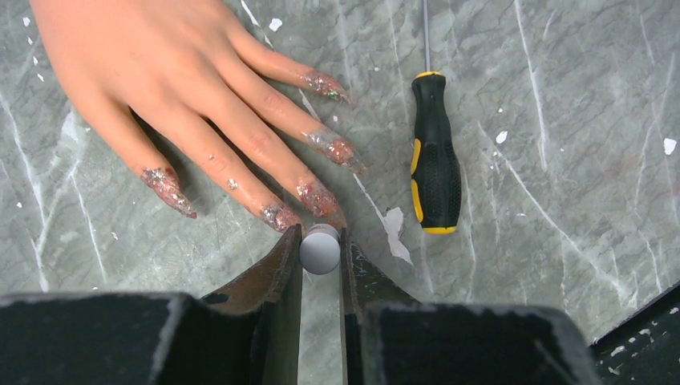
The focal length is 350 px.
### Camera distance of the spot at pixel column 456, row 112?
7.8 in

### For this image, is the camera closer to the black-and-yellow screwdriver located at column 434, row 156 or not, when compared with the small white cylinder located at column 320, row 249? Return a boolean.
False

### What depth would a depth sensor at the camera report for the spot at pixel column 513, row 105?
7.9 in

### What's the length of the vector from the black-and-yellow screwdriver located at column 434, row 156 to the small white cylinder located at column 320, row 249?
3.3 in

